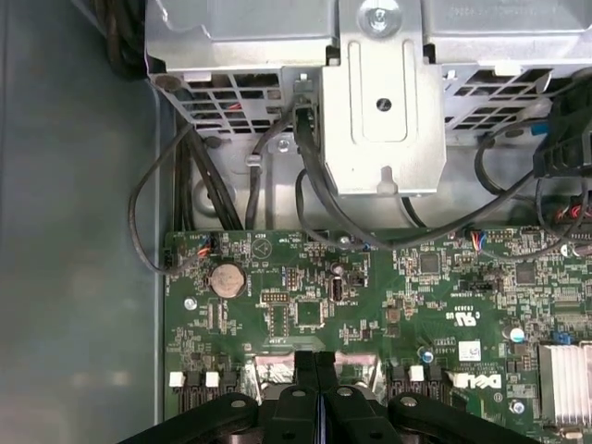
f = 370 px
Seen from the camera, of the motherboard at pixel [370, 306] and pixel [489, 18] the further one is the motherboard at pixel [370, 306].
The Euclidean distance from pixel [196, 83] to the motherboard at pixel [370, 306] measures 16 cm.
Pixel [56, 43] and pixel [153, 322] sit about 15 cm from each other.
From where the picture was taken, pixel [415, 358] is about 22 cm away.
